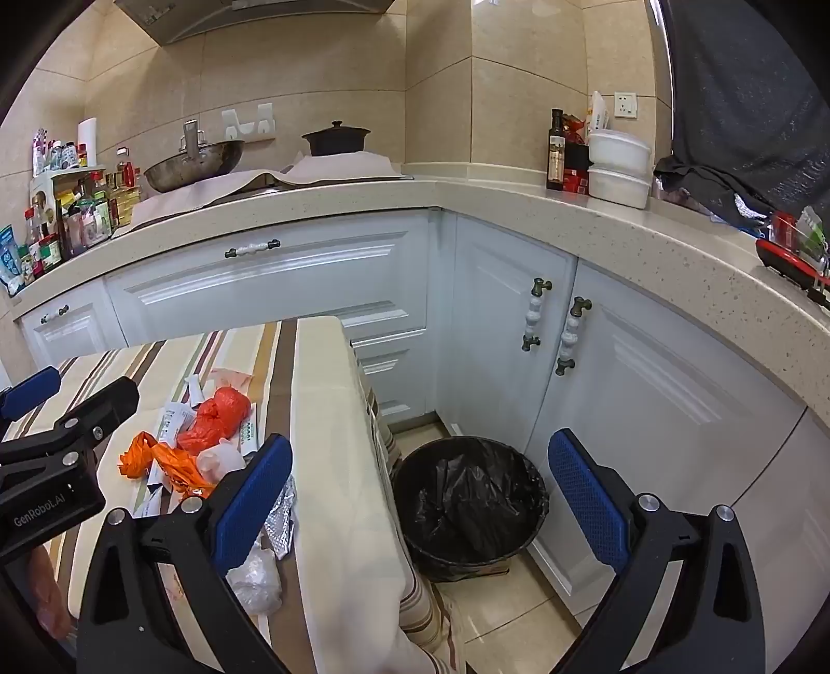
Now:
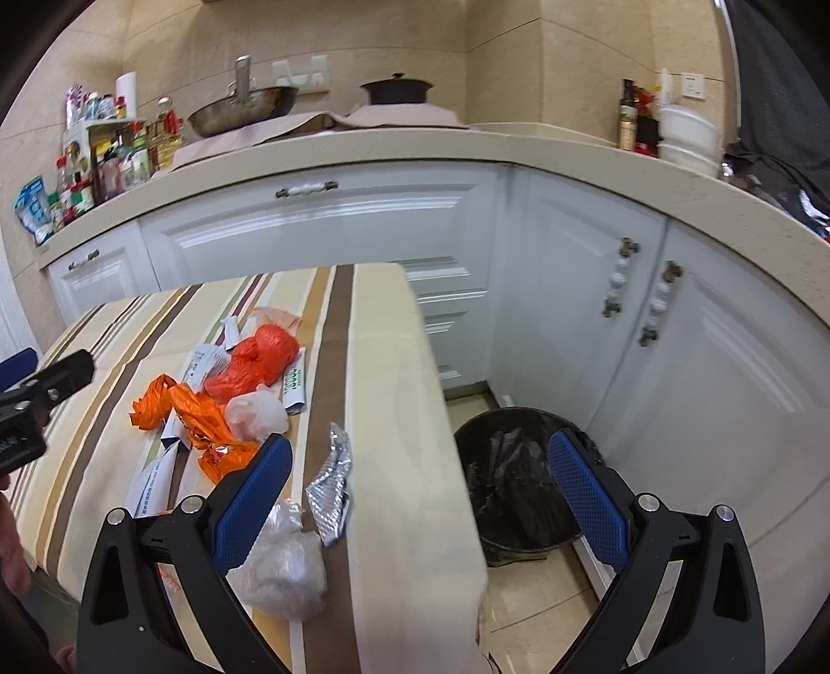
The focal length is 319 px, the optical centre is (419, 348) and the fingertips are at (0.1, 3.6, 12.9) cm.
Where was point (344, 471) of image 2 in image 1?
[289, 503]
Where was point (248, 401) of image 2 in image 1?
[213, 453]
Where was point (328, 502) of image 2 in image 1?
[279, 527]
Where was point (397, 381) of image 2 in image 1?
[331, 429]
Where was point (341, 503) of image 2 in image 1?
[288, 527]
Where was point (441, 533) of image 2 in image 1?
[366, 547]
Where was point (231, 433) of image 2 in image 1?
[203, 478]
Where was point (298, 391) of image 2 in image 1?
[252, 441]
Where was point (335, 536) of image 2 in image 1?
[286, 552]
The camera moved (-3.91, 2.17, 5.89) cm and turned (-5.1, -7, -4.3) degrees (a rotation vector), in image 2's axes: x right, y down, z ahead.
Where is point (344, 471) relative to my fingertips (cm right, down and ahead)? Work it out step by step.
Match in image 1: (289, 503)
Lens distortion: too large to triangulate
Estimated depth ~ 19.3 cm
Right of the camera ~ -4.9 cm
Down from the camera ~ 8.0 cm
From the fingertips = (right, down, depth) - fingertips = (-4.9, 8.0, 19.3) - (0.1, 3.6, 12.9) = (-5.0, 4.4, 6.4) cm
If I closed now, would that point be between the fingertips? no
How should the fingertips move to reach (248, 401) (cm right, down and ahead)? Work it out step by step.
Match in image 1: (213, 453)
Lens distortion: too large to triangulate
Estimated depth ~ 19.3 cm
Right of the camera ~ -11.6 cm
Down from the camera ~ 3.6 cm
From the fingertips = (right, down, depth) - fingertips = (-11.6, 3.6, 19.3) - (0.1, 3.6, 12.9) = (-11.7, 0.0, 6.4) cm
If I closed now, would that point be between the fingertips? no
